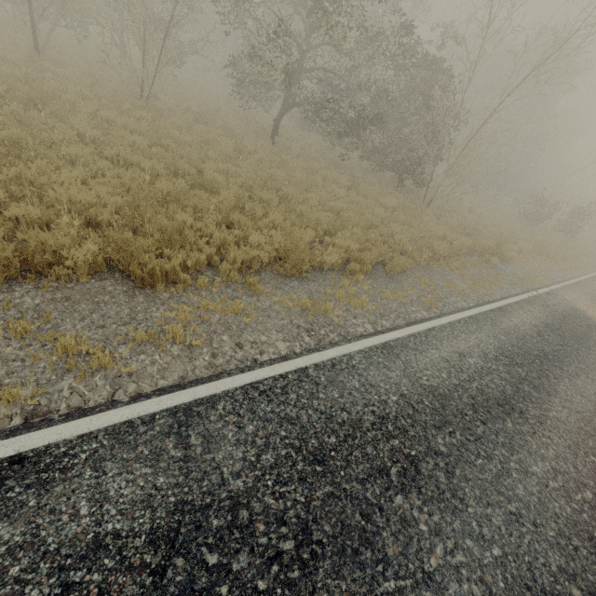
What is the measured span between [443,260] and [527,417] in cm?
676

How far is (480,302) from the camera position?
8562 mm

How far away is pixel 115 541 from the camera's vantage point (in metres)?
2.16

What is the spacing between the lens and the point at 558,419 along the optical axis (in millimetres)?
4996

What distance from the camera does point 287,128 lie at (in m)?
20.7

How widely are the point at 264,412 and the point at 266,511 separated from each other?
3.22 ft

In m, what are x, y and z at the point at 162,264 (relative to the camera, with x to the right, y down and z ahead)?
(-2.09, -0.52, 4.59)

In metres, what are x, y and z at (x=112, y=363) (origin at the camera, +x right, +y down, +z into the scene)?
(-2.09, 0.74, 3.36)

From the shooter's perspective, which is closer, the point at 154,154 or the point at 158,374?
the point at 158,374

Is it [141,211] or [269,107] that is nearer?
[141,211]

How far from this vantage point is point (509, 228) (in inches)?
810

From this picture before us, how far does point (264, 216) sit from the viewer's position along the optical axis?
27.9 ft

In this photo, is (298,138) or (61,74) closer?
(61,74)

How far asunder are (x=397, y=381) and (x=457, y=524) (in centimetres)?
182

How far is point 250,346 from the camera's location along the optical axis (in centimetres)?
433

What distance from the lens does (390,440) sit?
3.61m

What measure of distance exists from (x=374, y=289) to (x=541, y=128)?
34906mm

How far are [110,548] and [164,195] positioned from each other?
6380 mm

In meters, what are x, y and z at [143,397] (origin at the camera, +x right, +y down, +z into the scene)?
(-1.63, 1.05, 3.16)

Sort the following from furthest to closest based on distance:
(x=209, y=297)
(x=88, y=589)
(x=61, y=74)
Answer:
1. (x=61, y=74)
2. (x=209, y=297)
3. (x=88, y=589)

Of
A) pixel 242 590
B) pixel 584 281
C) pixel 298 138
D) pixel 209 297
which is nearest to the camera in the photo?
pixel 242 590

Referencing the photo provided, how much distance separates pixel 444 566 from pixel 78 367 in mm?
4106

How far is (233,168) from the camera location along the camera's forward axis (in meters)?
9.66
